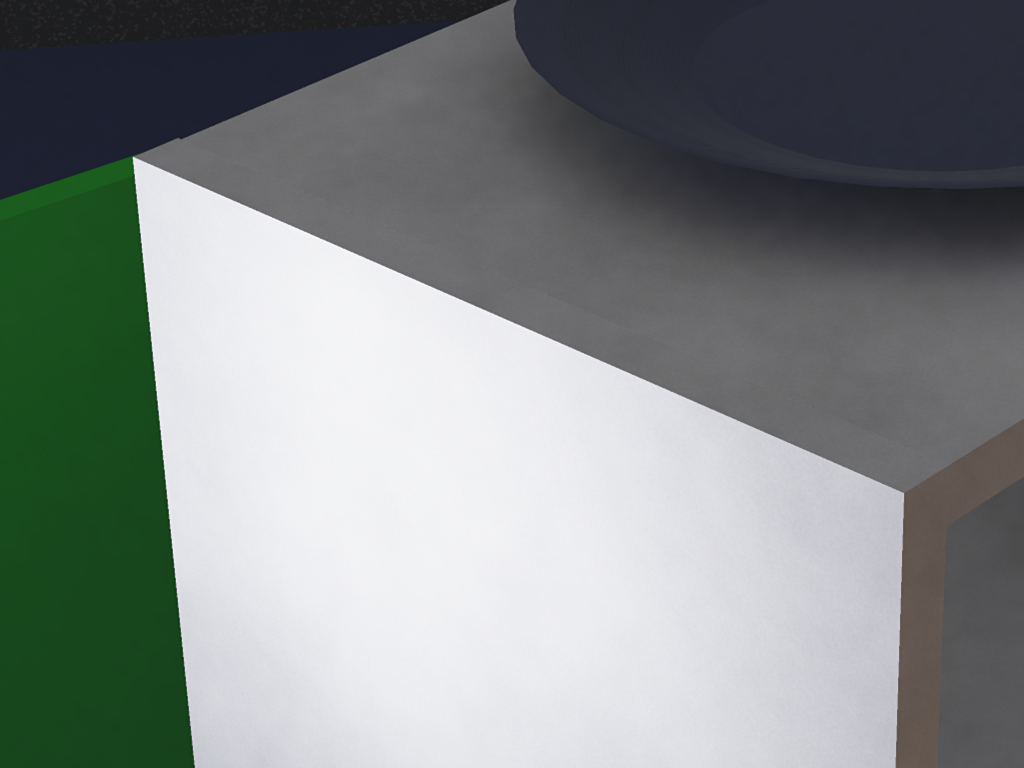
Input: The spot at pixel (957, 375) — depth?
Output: The depth is 0.753 metres.
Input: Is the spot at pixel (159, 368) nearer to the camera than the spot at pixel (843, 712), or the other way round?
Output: The spot at pixel (843, 712) is closest.
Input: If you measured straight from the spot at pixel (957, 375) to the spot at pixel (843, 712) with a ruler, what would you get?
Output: roughly 0.084 metres
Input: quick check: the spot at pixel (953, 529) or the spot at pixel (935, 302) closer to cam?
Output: Looks like the spot at pixel (935, 302).
